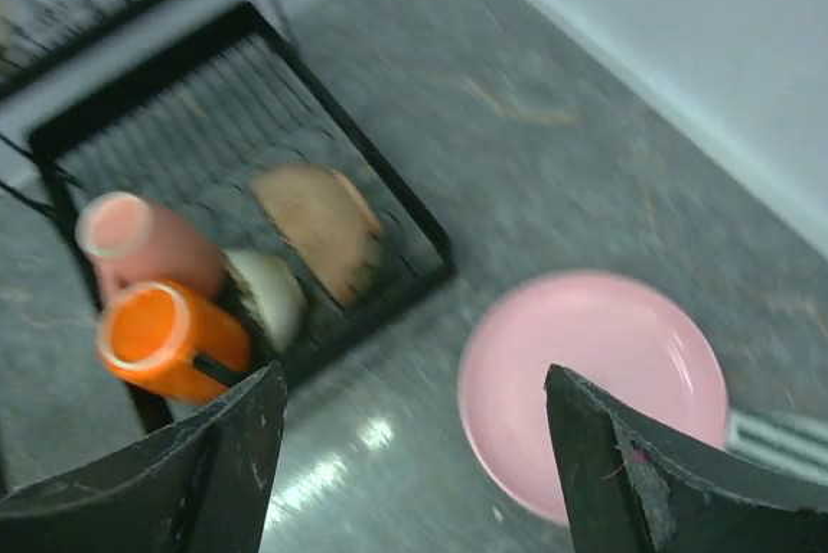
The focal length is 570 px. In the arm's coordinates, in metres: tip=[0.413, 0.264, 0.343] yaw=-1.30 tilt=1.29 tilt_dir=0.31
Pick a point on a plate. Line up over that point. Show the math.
Plate: at (600, 324)
Where the gripper would land: (478, 497)
Gap right in the image ≈ 0.109 m
Gap up in the image ≈ 0.134 m
Image right, in the arm's axes = (cos(yaw), sin(yaw)) = (cos(-1.30), sin(-1.30)) = (0.267, -0.964)
Image up, in the arm's axes = (-sin(yaw), cos(yaw)) = (0.964, 0.267)
Move = gap right × image right + gap up × image up = 0.109 × (0.267, -0.964) + 0.134 × (0.964, 0.267) = (0.158, -0.069) m
Target = tip + move = (0.413, 0.264) + (0.158, -0.069) = (0.571, 0.195) m
Length of the move = √(0.158² + (-0.069)²) = 0.172 m
Lined up already (within 0.02 m)? 0.172 ≥ 0.02, so no
